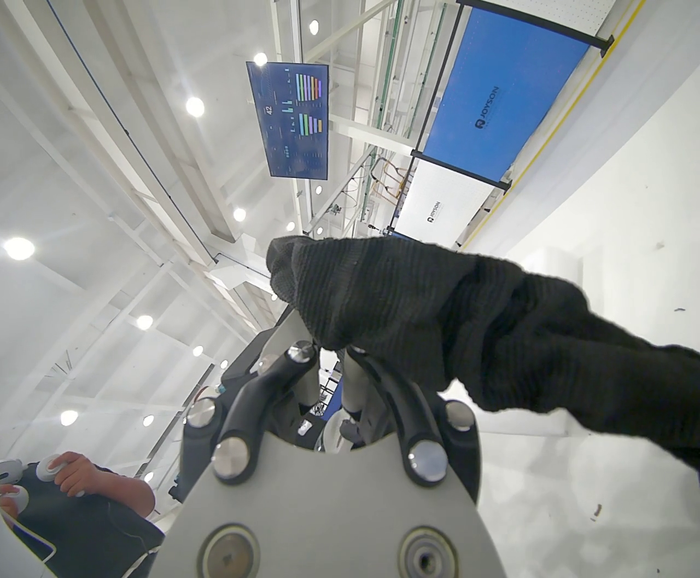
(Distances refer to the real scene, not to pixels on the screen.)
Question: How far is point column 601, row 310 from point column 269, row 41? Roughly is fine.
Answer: About 4.7 m.

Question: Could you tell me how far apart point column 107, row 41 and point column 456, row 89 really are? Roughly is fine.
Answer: About 3.6 m.

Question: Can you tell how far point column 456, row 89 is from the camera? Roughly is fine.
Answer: About 2.4 m.

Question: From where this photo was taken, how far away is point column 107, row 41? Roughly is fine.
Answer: About 2.4 m.

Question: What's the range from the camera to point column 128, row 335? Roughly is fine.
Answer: About 4.2 m.

